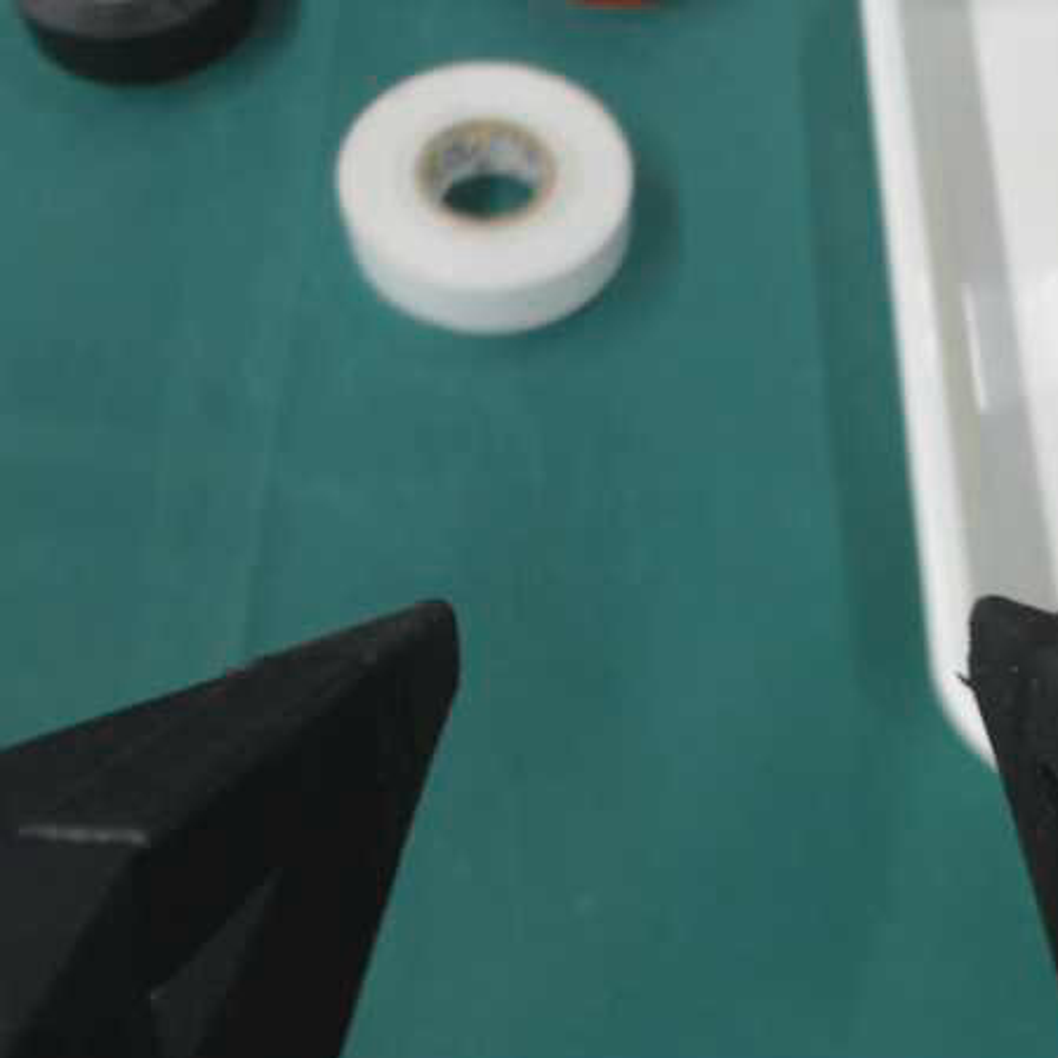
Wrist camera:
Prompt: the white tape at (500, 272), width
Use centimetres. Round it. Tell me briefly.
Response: roughly 7 cm

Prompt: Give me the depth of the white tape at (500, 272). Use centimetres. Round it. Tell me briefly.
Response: Roughly 38 cm.

